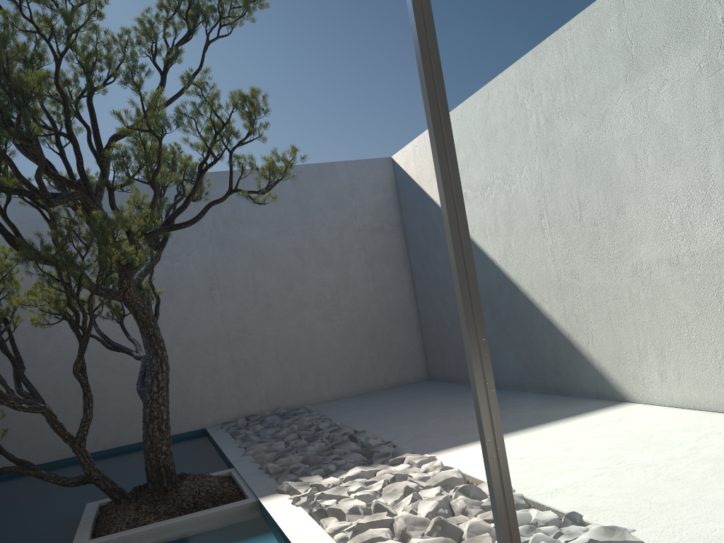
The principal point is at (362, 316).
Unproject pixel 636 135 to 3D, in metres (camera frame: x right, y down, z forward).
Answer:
(0.62, -0.41, 1.42)

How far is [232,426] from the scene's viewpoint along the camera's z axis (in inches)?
252

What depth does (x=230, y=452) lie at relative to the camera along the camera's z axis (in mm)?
5133

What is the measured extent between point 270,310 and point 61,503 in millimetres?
3090

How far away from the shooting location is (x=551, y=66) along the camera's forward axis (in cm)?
135

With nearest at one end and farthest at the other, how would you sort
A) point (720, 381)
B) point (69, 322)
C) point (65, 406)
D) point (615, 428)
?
point (615, 428) → point (720, 381) → point (69, 322) → point (65, 406)

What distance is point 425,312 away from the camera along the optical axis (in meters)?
7.43

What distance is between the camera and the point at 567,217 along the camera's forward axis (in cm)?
135

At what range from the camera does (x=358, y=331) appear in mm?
7377

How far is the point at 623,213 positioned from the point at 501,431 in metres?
0.57

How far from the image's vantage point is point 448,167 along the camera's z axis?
125cm

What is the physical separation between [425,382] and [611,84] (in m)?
6.18

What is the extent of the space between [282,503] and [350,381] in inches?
153

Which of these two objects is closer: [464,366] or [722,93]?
[722,93]

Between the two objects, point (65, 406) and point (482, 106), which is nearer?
point (482, 106)

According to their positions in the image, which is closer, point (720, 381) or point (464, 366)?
point (720, 381)

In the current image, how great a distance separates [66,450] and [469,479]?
4621 mm

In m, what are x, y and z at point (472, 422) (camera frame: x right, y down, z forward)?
(0.83, 0.80, 4.71)

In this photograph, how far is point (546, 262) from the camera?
4.36 ft

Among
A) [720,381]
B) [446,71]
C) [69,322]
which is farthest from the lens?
[69,322]

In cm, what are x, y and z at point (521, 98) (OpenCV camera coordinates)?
(34, -46, 133)

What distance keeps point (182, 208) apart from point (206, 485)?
67.0 inches

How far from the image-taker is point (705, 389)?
4.78 feet
